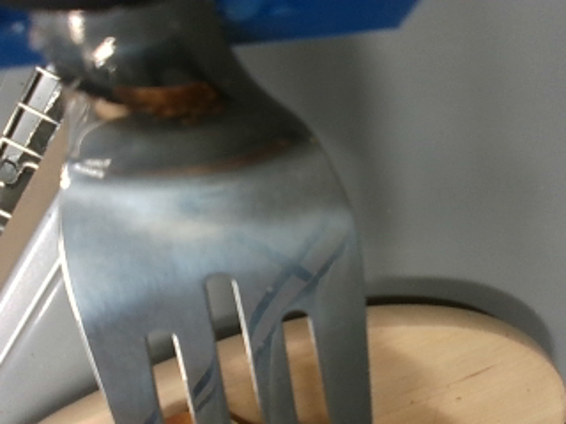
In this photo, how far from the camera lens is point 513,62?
0.122 meters

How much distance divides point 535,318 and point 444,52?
9.1 cm

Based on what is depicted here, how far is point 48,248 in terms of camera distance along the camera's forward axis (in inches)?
5.13

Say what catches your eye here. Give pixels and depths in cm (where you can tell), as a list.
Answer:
- wooden plate (451, 363): 14.4 cm
- metal fork (213, 195)

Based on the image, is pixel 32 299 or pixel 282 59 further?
pixel 32 299

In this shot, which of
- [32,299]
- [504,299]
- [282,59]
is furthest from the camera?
[504,299]

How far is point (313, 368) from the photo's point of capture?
0.449 feet

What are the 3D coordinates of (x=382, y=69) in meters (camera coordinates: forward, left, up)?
(0.120, -0.020, 0.031)

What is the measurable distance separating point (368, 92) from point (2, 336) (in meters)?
0.112

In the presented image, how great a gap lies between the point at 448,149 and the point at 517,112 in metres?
0.018

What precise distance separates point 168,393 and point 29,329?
1.60 inches

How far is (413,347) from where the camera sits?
13.9cm

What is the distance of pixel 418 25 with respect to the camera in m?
0.116

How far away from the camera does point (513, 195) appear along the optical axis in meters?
0.141

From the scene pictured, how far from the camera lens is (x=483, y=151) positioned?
133 mm

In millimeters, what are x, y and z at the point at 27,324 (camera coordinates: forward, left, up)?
(141, 68, -30)

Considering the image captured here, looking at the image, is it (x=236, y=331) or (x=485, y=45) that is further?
(x=236, y=331)

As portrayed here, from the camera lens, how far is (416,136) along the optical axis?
129 millimetres
